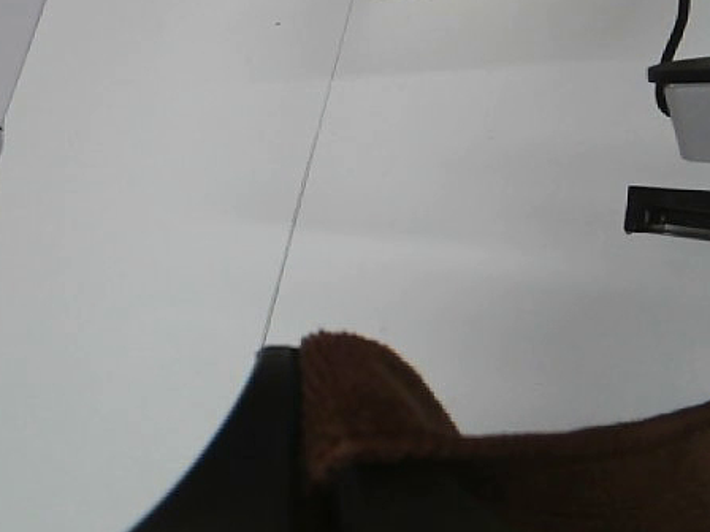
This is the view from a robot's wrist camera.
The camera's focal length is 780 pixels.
The surface at <255, 520> and the towel seen at <385, 398> sit about 30 mm from each other.
Out of the surface at <590, 410> and the towel seen at <385, 398>, the one further from the camera is the surface at <590, 410>.
From the viewpoint of this photo, the surface at <57, 295> is 928 mm away.
Relative to the camera, the surface at <279, 501> sits at a depth of 78 mm.
From the lens, the surface at <525, 317> is about 611 mm away.
